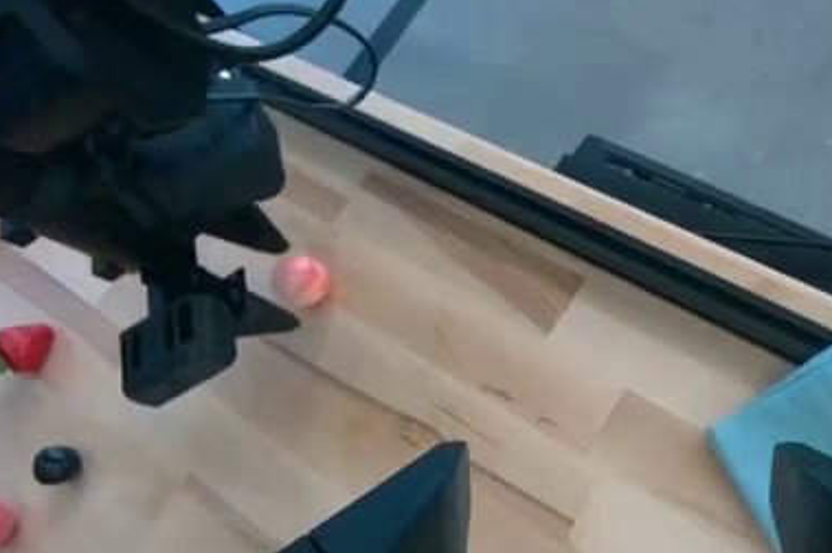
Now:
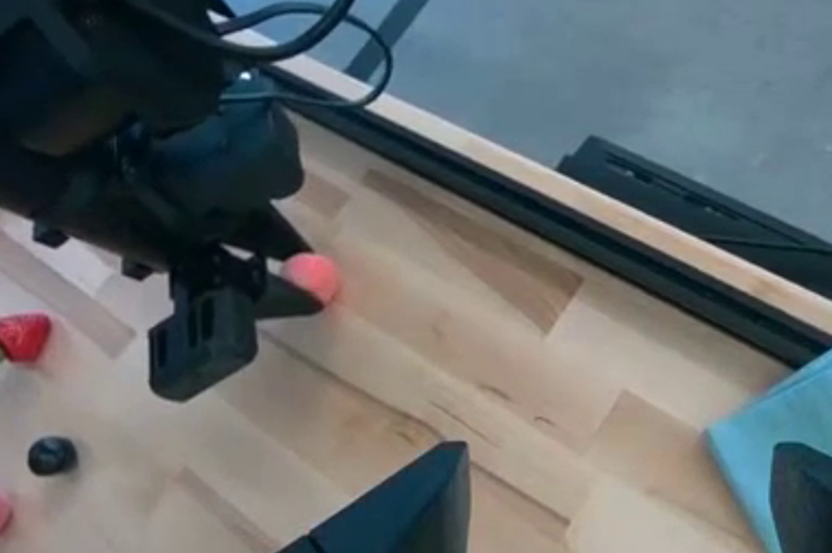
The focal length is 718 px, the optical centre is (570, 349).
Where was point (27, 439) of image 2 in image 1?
[32, 449]
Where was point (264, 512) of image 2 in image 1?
[267, 515]
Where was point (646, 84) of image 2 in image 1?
[644, 82]
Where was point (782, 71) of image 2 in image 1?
[780, 66]
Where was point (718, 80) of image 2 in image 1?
[717, 76]
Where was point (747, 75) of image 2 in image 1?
[745, 71]
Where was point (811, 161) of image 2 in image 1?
[811, 156]
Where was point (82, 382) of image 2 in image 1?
[85, 391]
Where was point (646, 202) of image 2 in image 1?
[646, 201]
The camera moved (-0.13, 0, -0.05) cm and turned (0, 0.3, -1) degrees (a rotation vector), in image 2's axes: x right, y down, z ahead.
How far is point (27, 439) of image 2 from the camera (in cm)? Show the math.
Match in image 1: (32, 449)
Lens distortion: small
Without the rotation = (32, 449) rotated by (0, -0.3, 1) degrees = (24, 440)
Disparity in x = 24 − 27 = -3 px, too small to triangulate
Depth by eye ≈ 46.7 cm
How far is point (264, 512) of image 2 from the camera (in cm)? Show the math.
Match in image 1: (267, 515)
Lens distortion: small
Without the rotation = (267, 515) rotated by (0, -0.3, 1) degrees = (260, 510)
Disparity in x = 260 − 264 = -4 px, too small to triangulate
Depth by eye ≈ 41.2 cm
